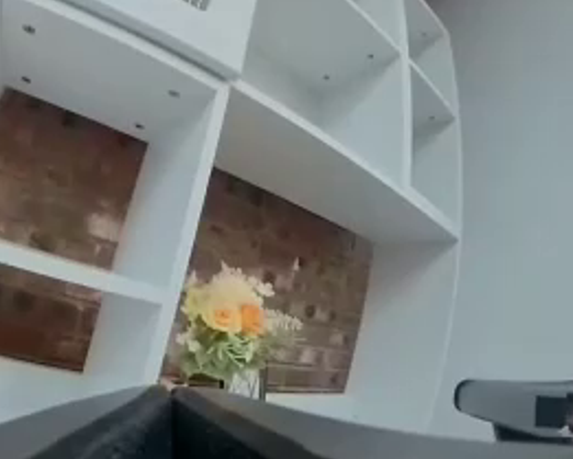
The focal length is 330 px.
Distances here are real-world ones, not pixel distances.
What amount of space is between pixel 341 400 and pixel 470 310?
38.2cm

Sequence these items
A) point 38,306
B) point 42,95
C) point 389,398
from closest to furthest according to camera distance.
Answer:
point 42,95, point 38,306, point 389,398

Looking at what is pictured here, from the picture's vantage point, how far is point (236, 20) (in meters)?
0.355

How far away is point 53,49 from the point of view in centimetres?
27.9

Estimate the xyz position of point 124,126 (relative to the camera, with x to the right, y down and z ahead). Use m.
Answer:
(-0.243, -0.164, 0.454)

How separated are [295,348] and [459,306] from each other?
41.1cm

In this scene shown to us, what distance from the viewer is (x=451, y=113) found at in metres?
0.880

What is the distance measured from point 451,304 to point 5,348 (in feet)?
3.048

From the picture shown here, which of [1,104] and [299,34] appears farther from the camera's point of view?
[299,34]

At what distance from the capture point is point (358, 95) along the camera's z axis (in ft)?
2.476

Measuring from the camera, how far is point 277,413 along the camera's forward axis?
90 mm

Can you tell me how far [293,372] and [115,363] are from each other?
0.608m

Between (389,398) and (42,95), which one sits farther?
(389,398)

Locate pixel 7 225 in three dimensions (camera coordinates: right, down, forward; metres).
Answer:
(-0.446, -0.005, 0.410)

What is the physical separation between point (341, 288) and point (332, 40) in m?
0.662

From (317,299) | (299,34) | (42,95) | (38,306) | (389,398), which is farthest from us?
(317,299)

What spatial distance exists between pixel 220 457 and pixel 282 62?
32.13 inches

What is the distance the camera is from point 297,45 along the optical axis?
696mm

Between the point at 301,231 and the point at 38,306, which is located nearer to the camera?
the point at 38,306

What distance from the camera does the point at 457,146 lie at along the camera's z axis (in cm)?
87.4

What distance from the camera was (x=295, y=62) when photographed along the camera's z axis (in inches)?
29.65

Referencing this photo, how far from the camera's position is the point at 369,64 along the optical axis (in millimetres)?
737

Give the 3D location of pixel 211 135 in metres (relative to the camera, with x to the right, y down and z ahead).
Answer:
(-0.077, -0.103, 0.345)
